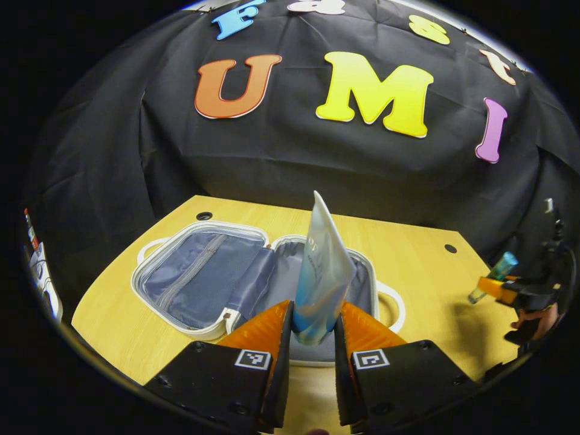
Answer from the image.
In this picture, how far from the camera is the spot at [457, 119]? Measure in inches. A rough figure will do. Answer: It's about 14 in away.
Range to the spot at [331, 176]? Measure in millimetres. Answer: 551 mm from the camera.
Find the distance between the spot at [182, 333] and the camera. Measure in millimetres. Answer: Roughly 215 mm.
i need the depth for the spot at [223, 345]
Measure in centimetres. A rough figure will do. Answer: 7 cm or so.
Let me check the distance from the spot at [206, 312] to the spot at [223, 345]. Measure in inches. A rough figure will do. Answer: The distance is about 8 in.
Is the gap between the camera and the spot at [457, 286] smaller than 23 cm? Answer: no
